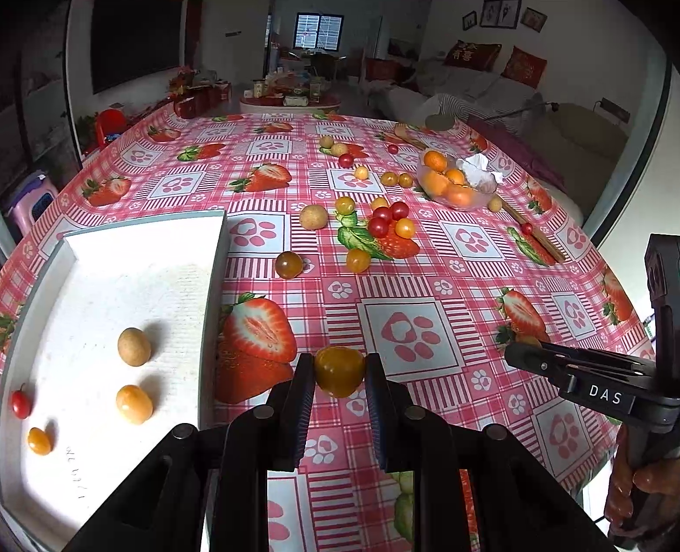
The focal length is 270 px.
If I'm looking through this camera, how far away is point column 488, row 119? Reply in plain English. -> The depth at point column 488, row 119 is 127.6 cm.
how far is the tan longan near column 134, row 346 from the tray near column 213, row 299 in real life
Reply in plain English. -> The segment joining the tray near column 213, row 299 and the tan longan near column 134, row 346 has a length of 6.5 cm.
Could you estimate how far the cloth near column 425, row 273 is from the camera? Reply in plain English. -> The image puts the cloth near column 425, row 273 at a depth of 24.7 cm.
closest to cam between the pale orange fruit near column 134, row 404 and the tan longan near column 134, row 346? Reply in plain English. -> Looking at the pale orange fruit near column 134, row 404 and the tan longan near column 134, row 346, what sits nearer the lens is the pale orange fruit.
I want to know how far the yellow tomato near column 340, row 371 is from the camera. Reply in plain English. -> Seen from the camera, the yellow tomato near column 340, row 371 lies at a depth of 10.8 cm.
